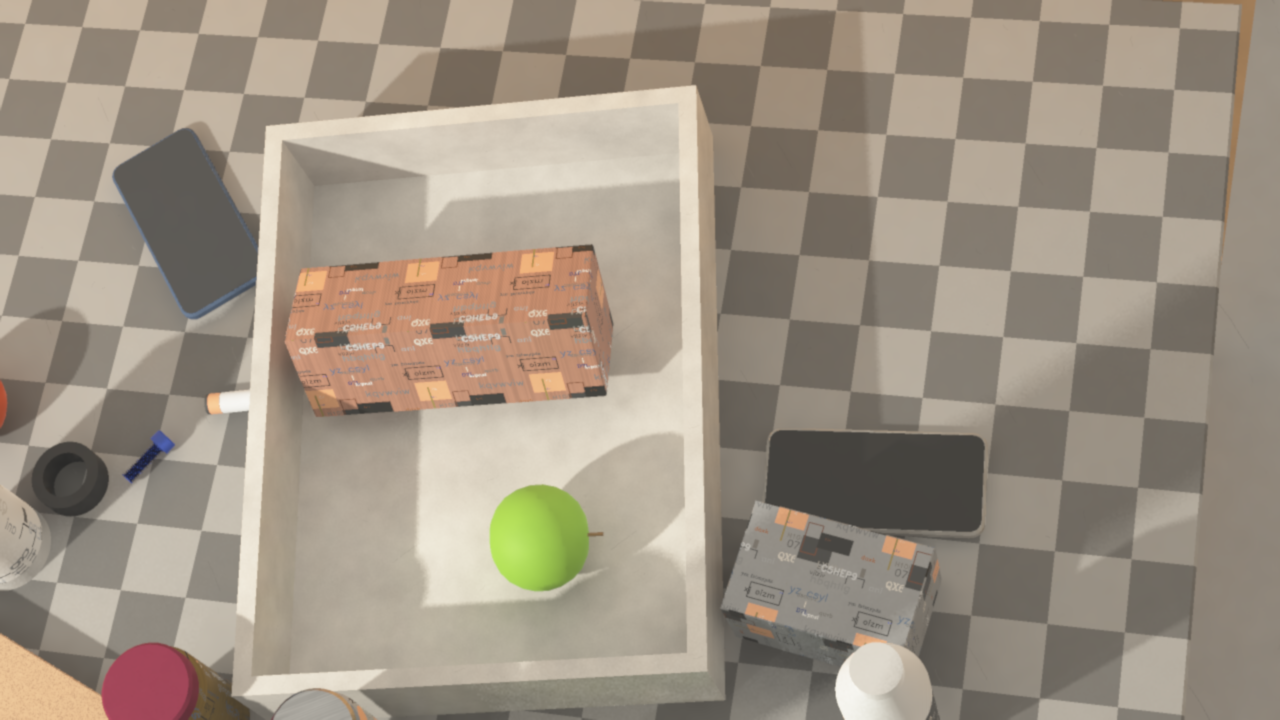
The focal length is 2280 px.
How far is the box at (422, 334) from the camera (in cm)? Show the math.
Physical span ≈ 21.3 cm
Endpoints: (287, 346), (611, 319)
Apparent span = √((611 − 287)² + (346 − 319)²) = 325 px
Distance = focal length × physical span ÷ apparent span = 2280 × 21.3 ÷ 325 = 149.4 cm
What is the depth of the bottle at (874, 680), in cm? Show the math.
Physical span ≈ 5.3 cm
Endpoints: (836, 680), (929, 680)
Apparent span = 929 − 836 = 93 px
Distance = focal length × physical span ÷ apparent span = 2280 × 5.3 ÷ 93 = 129.9 cm
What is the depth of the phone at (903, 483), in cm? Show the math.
Physical span ≈ 14.3 cm
Endpoints: (764, 478), (986, 486)
Apparent span = √((986 − 764)² + (486 − 478)²) = 222 px
Distance = focal length × physical span ÷ apparent span = 2280 × 14.3 ÷ 222 = 146.9 cm
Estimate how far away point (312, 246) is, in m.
1.61
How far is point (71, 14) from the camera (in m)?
1.73
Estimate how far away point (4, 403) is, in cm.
158.2
